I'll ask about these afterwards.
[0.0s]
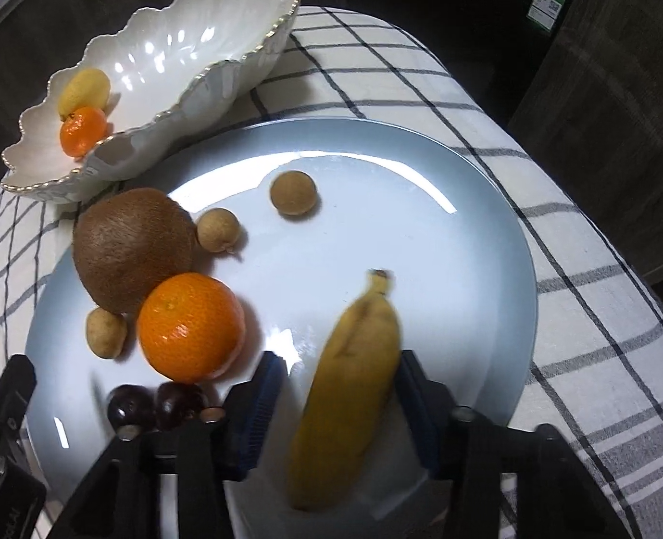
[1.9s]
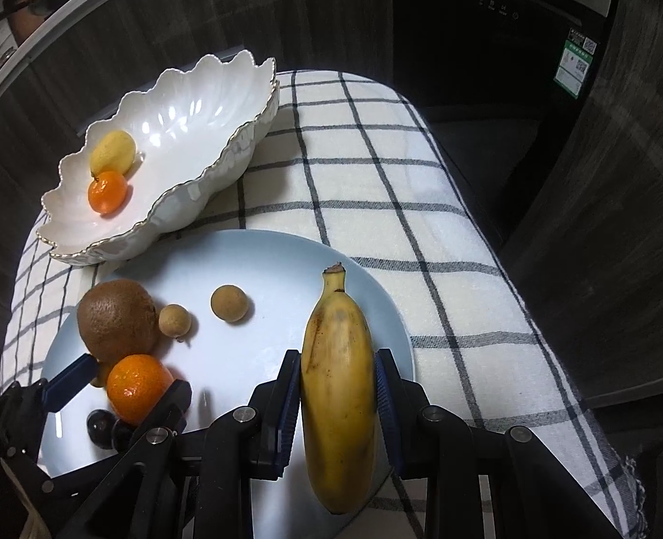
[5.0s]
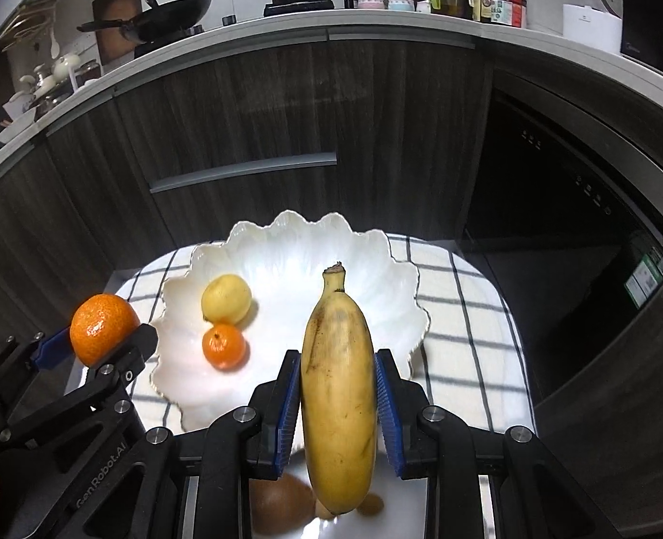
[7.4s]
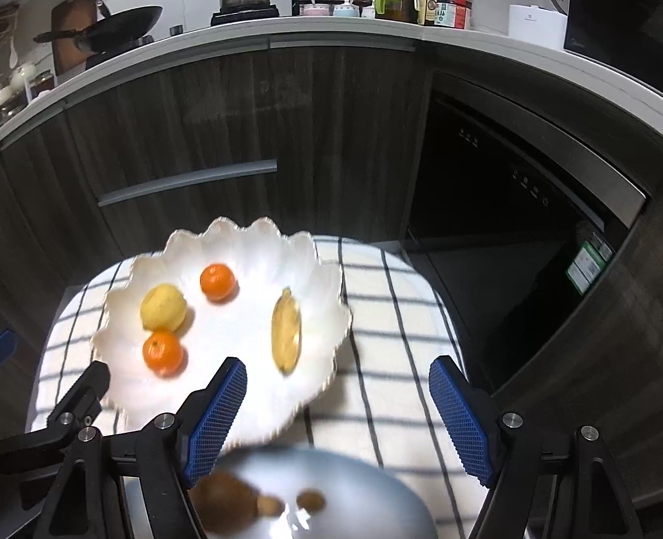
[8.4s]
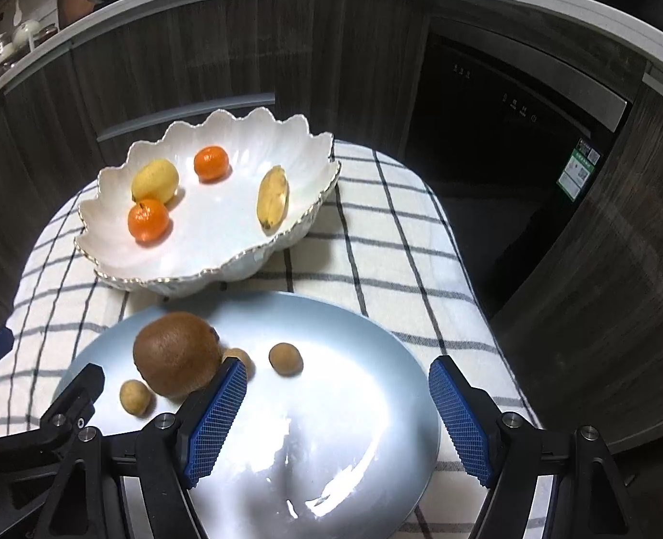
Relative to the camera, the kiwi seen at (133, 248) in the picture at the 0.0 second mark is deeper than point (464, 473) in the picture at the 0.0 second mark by 52 millimetres.
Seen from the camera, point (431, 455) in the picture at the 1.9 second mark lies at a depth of 62 millimetres.
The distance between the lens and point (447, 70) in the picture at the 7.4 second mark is 536 millimetres.
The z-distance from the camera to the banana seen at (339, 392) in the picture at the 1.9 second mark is 96 millimetres.
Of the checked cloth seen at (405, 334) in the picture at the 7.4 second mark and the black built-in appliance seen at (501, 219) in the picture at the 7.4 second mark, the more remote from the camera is the black built-in appliance.
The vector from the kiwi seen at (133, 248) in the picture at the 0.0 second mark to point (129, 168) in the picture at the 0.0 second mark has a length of 64 millimetres.
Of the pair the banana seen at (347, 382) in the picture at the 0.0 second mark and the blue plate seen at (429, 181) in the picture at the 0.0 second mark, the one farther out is the blue plate.
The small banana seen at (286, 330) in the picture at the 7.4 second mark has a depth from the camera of 298 millimetres.
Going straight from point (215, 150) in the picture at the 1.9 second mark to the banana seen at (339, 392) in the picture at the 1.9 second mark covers 266 millimetres.
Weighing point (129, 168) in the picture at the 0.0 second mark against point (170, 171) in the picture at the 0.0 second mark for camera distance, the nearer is point (129, 168) in the picture at the 0.0 second mark.
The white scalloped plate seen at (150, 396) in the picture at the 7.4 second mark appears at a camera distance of 252 millimetres.
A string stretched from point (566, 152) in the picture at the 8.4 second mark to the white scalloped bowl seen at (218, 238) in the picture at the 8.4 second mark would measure 474 millimetres.
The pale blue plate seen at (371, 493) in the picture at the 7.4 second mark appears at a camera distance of 201 millimetres.
